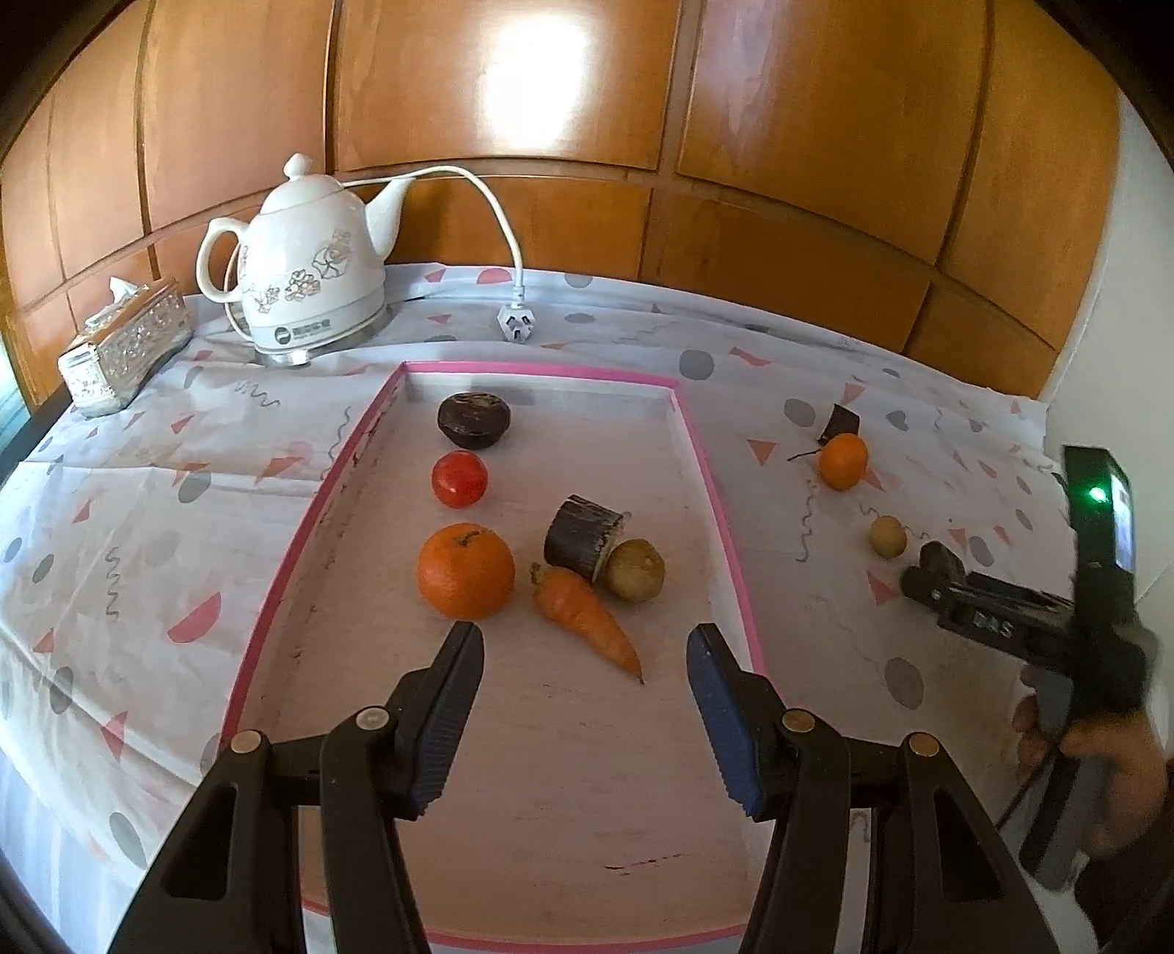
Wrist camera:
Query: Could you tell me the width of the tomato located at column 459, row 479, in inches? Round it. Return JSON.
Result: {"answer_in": 1}
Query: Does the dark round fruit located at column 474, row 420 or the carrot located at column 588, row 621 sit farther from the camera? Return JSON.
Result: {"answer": "dark round fruit"}
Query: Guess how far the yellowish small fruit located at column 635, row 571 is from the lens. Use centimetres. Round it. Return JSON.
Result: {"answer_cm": 18}
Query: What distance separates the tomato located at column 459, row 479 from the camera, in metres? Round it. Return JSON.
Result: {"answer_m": 0.21}
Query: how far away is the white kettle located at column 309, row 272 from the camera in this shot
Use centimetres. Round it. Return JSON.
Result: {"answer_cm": 29}
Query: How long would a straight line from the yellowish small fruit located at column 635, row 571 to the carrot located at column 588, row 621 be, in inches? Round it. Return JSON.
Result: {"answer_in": 1}
